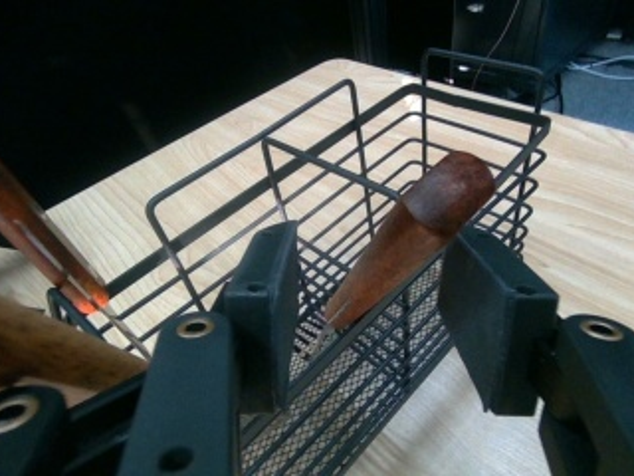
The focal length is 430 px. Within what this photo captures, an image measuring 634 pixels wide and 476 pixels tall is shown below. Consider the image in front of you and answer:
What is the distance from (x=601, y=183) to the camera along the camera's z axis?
1.106ft

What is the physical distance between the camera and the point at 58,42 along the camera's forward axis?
36.37 inches

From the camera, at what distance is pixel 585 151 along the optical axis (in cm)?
36.9

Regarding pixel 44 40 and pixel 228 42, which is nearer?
pixel 44 40

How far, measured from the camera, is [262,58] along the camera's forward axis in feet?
4.228

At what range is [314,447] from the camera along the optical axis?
0.745 feet

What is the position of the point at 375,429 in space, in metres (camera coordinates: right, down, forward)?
(0.031, 0.101, 0.226)

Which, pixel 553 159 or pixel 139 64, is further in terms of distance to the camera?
pixel 139 64

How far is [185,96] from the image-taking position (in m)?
1.174

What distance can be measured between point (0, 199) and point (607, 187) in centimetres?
38.2

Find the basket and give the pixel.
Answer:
[345, 179]

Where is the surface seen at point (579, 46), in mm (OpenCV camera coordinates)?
(1028, -749, 1645)

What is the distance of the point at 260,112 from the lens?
1.791ft

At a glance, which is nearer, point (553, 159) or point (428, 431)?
point (428, 431)

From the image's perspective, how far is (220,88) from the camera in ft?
4.056

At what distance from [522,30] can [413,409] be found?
1.523 meters

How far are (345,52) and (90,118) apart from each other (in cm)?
88.0

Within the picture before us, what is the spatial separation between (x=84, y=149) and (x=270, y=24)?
2.042 feet
